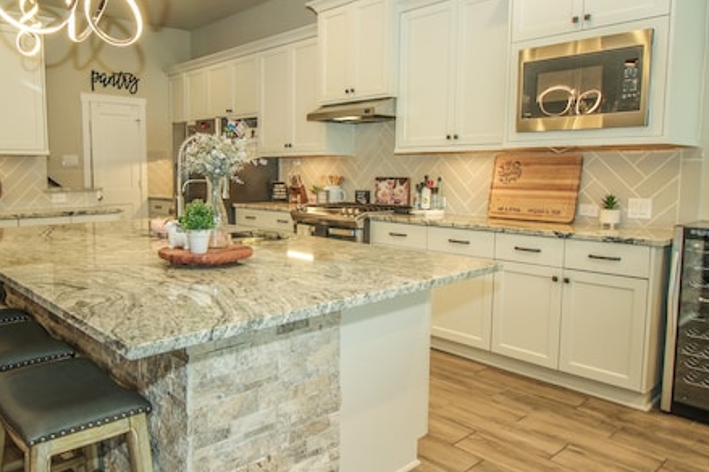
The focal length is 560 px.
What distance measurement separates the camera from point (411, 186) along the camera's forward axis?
184 inches

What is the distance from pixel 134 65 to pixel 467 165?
164 inches

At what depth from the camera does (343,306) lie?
158 centimetres

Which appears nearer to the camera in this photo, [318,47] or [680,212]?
[680,212]

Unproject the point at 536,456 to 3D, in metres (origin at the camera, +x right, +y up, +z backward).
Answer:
(0.81, -0.99, -2.63)

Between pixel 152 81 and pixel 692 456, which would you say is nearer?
pixel 692 456

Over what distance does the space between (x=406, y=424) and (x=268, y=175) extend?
3880mm

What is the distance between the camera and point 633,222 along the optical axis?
3574 mm

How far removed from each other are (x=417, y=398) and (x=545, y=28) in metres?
2.31

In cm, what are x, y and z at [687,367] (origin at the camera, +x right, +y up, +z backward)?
(167, -67, -306)

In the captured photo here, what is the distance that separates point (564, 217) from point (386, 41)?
1786mm

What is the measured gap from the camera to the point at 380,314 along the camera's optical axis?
7.06 feet

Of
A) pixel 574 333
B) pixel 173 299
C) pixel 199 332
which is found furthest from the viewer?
pixel 574 333

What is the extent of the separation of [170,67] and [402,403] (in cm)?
554

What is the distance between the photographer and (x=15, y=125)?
4.41 m

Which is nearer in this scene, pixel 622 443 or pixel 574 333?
pixel 622 443

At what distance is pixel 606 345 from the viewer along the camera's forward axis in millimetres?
3218

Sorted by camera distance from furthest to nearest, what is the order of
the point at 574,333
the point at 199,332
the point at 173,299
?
1. the point at 574,333
2. the point at 173,299
3. the point at 199,332

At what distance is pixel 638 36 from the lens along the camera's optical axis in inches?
121

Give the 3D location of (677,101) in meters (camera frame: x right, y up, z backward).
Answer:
(1.66, 0.70, -3.12)

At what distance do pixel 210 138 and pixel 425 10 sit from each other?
8.31ft

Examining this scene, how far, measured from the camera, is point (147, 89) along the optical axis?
639cm

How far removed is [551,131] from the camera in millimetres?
3437
